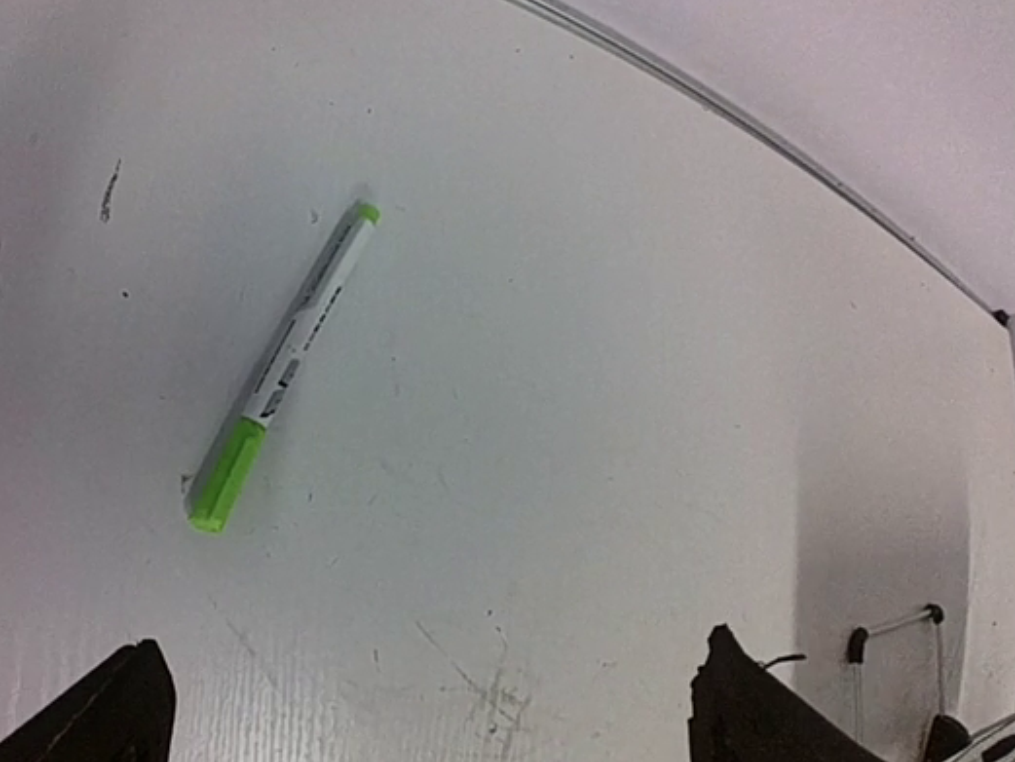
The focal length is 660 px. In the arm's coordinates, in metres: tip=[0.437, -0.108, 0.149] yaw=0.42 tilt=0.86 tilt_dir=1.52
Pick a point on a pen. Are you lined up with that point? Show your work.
Pen: pixel (281, 367)
Going straight down, the gripper lands at: (246, 602)
Error right in the picture ≈ 0.007 m
Error up in the picture ≈ 0.085 m
Picture right, in the arm's axes = (cos(yaw), sin(yaw)) = (cos(0.42), sin(0.42)) = (0.913, 0.408)
Picture up, in the arm's axes = (-sin(yaw), cos(yaw)) = (-0.408, 0.913)
Move = error right * picture right + error up * picture up = 0.007 * (0.913, 0.408) + 0.085 * (-0.408, 0.913) = (-0.028, 0.080) m
New position = tip + move = (0.437, -0.108) + (-0.028, 0.080) = (0.409, -0.028) m
Distance to move = sqrt((-0.028)^2 + 0.080^2) = 0.085 m
Lined up (within 0.02 m)? 0.085 >= 0.02, so no
